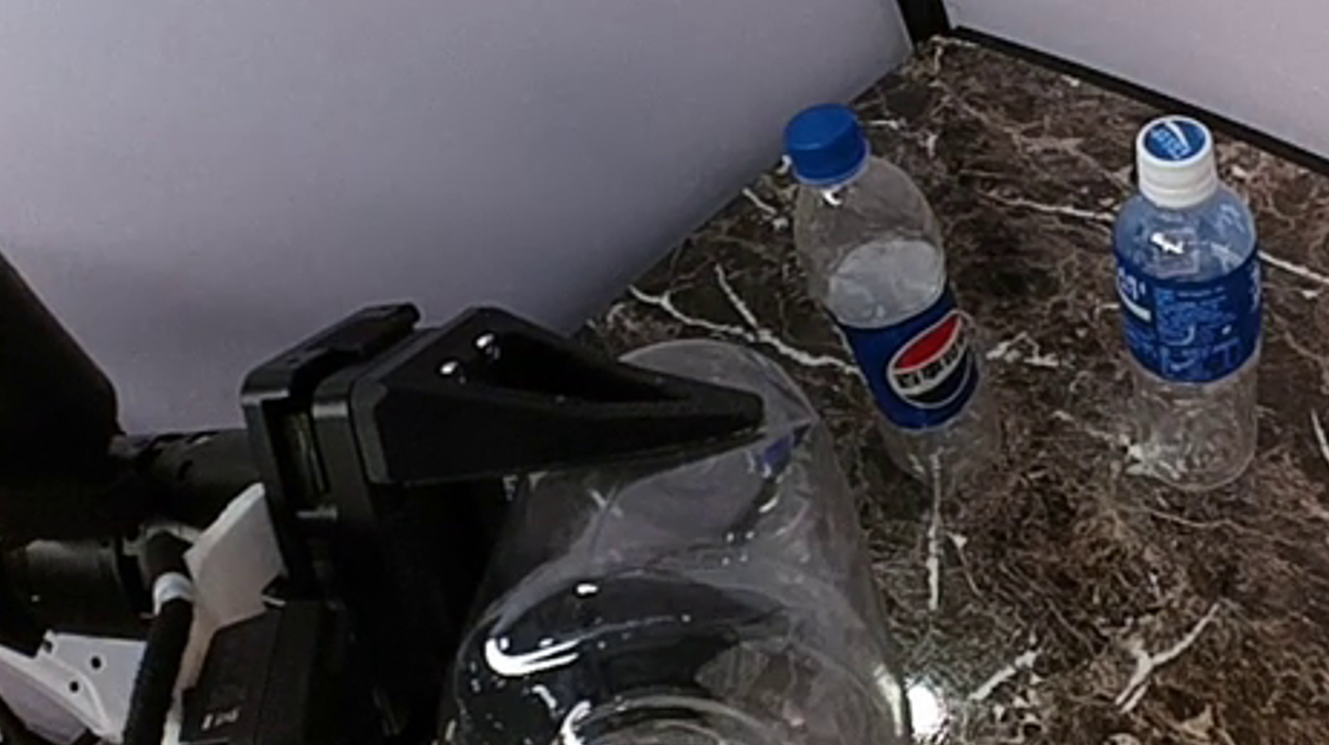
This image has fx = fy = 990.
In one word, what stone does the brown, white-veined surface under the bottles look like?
Marble
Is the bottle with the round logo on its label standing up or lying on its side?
Standing up
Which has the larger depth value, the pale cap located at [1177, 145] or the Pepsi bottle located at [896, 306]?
the Pepsi bottle
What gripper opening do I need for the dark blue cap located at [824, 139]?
32mm
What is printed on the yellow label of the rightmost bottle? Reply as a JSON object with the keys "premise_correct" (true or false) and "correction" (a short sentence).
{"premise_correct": false, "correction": "The label on the rightmost bottle is blue, not yellow."}
